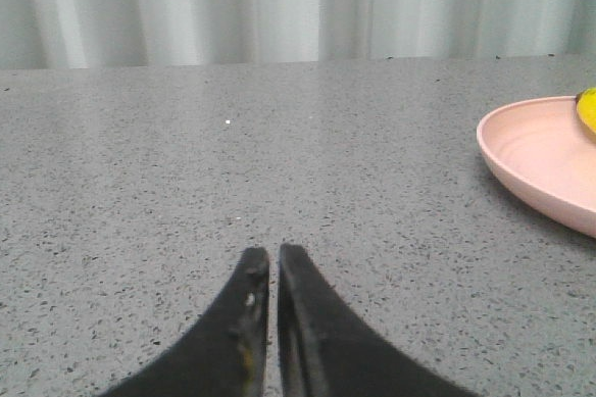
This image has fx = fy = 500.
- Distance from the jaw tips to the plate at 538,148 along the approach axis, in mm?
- about 245 millimeters
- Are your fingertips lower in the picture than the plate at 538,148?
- yes
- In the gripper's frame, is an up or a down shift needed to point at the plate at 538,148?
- down
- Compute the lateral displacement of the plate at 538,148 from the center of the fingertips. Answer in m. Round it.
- right: 0.20 meters
